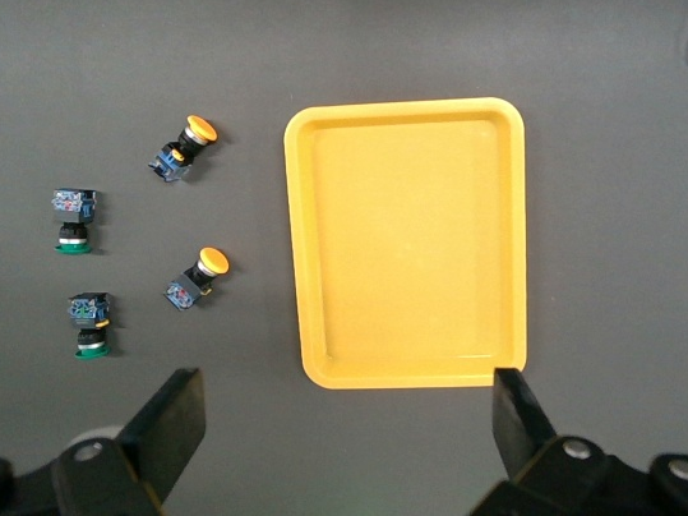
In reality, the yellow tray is 0.266 meters wide.
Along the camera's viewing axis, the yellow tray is 0.587 meters out.
